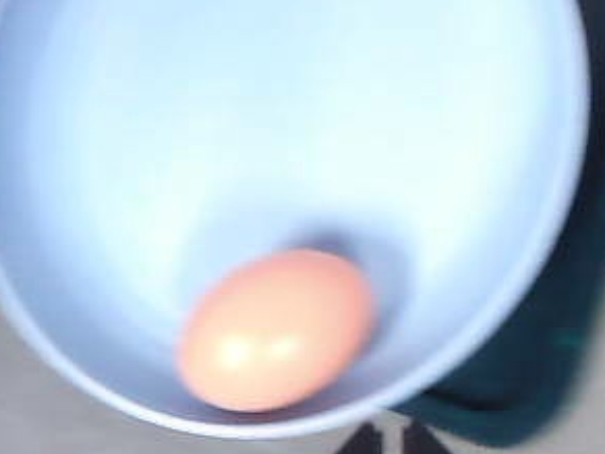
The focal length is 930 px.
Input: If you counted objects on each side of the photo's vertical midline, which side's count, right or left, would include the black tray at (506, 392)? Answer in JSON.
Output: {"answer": "right"}
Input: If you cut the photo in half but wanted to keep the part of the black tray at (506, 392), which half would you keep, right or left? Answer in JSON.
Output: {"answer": "right"}
